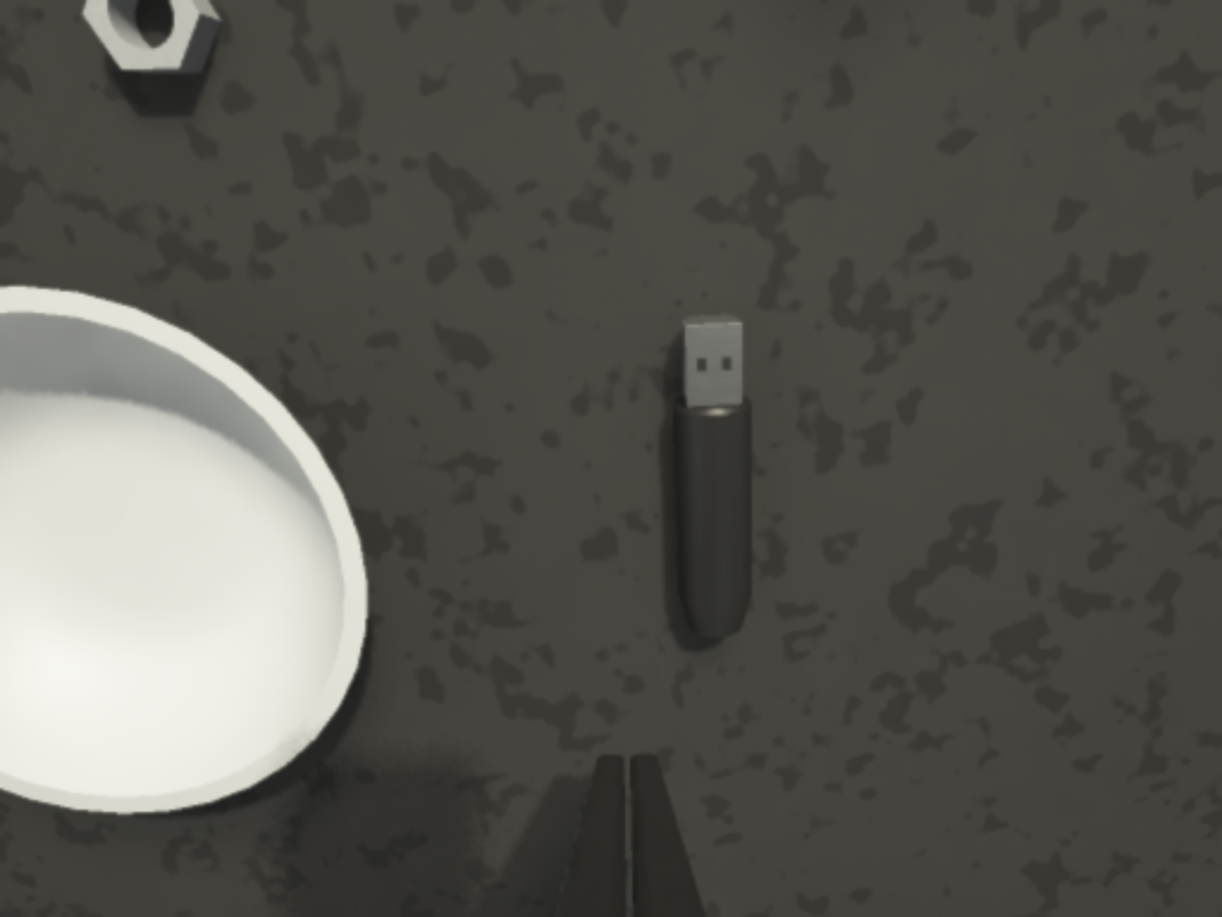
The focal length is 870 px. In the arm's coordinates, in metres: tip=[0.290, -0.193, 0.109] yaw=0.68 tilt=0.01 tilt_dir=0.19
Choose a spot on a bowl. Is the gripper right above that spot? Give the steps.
Bowl: pixel (158, 564)
Where the gripper would land: (623, 666)
Offset right in the picture ≈ -0.074 m
Offset up in the picture ≈ 0.024 m
Picture right, in the arm's axes = (cos(yaw), sin(yaw)) = (cos(0.68), sin(0.68)) = (0.778, 0.629)
Picture up, in the arm's axes = (-sin(yaw), cos(yaw)) = (-0.629, 0.778)
Move = offset right × picture right + offset up × picture up = -0.074 × (0.778, 0.629) + 0.024 × (-0.629, 0.778) = (-0.073, -0.028) m
Goal = tip + move = (0.290, -0.193) + (-0.073, -0.028) = (0.217, -0.221) m
Distance to move = √((-0.073)² + (-0.028)²) = 0.078 m
Lined up (within 0.02 m)? 0.078 ≥ 0.02, so no
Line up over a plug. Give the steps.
Plug: pixel (712, 478)
Where the gripper would land: (623, 666)
Offset right in the picture ≈ 0.014 m
Offset up in the picture ≈ 0.038 m
Picture right, in the arm's axes = (cos(yaw), sin(yaw)) = (cos(0.68), sin(0.68)) = (0.778, 0.629)
Picture up, in the arm's axes = (-sin(yaw), cos(yaw)) = (-0.629, 0.778)
Move = offset right × picture right + offset up × picture up = 0.014 × (0.778, 0.629) + 0.038 × (-0.629, 0.778) = (-0.013, 0.038) m
Goal = tip + move = (0.290, -0.193) + (-0.013, 0.038) = (0.277, -0.155) m
Distance to move = √((-0.013)² + 0.038²) = 0.040 m
Lined up before the move (within 0.02 m)? 0.040 ≥ 0.02, so no
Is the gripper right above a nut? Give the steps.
Nut: pixel (132, 46)
Where the gripper would land: (623, 666)
Offset right in the picture ≈ -0.061 m
Offset up in the picture ≈ 0.097 m
Picture right, in the arm's axes = (cos(yaw), sin(yaw)) = (cos(0.68), sin(0.68)) = (0.778, 0.629)
Picture up, in the arm's axes = (-sin(yaw), cos(yaw)) = (-0.629, 0.778)
Move = offset right × picture right + offset up × picture up = -0.061 × (0.778, 0.629) + 0.097 × (-0.629, 0.778) = (-0.108, 0.037) m
Goal = tip + move = (0.290, -0.193) + (-0.108, 0.037) = (0.182, -0.156) m
Distance to move = √((-0.108)² + 0.037²) = 0.114 m
Lined up (within 0.02 m)? 0.114 ≥ 0.02, so no
